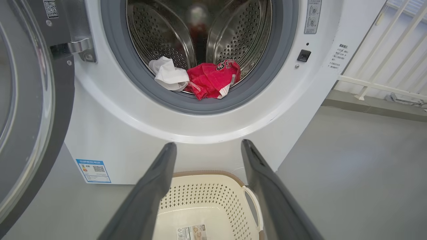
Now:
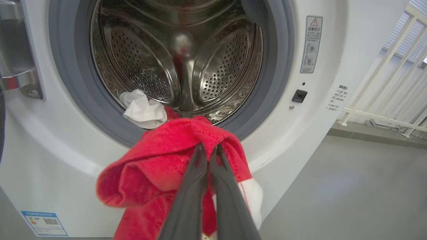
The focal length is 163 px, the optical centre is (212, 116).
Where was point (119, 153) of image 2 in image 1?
[153, 108]
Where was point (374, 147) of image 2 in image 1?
[392, 121]
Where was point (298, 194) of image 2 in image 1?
[307, 159]
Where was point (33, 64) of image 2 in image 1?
[89, 32]
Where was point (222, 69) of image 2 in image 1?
[235, 40]
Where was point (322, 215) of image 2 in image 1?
[329, 177]
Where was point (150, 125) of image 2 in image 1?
[175, 87]
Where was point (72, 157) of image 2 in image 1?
[118, 111]
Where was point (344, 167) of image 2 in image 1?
[357, 138]
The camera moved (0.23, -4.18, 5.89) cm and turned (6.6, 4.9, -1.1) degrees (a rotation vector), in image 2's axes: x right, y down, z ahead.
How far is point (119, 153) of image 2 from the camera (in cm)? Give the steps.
Match in image 1: (153, 108)
Lens distortion: small
With the camera's turn undone = (153, 108) rotated by (-6.6, -4.9, 1.1) degrees = (137, 126)
Parallax in y = 126 - 153 = -27 px
Pixels from centre = 126 - 116 = 10 px
Depth = (focal length * move down - pixels from centre * move ahead) / parallax = (163 * (-4.18) - 10 * 5.89) / (-27) = (-681.34 - 58.9) / (-27) = -740.24 / (-27) = 27.4 cm
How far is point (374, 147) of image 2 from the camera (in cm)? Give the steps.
Match in image 1: (392, 121)
Lens distortion: too large to triangulate
Depth by eye ≈ 123.6 cm
